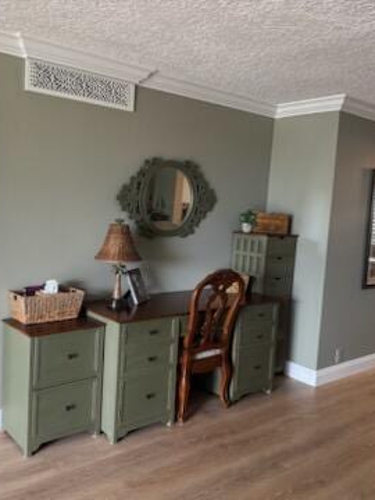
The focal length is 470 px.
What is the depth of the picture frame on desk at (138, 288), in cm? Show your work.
Endpoints: (132, 268), (142, 303)
True size ≈ 25.4 cm
Size in pixels = √((142 − 132)² + (303 − 268)²) = 36 px
Depth = focal length × true size / size in pixels = 470 × 25.4 / 36 = 331.6 cm
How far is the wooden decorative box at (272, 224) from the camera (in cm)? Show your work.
Endpoints: (253, 222), (291, 224)
True size ≈ 32.8 cm
Size in pixels = √((291 − 253)² + (224 − 222)²) = 38 px
Depth = focal length × true size / size in pixels = 470 × 32.8 / 38 = 405.7 cm
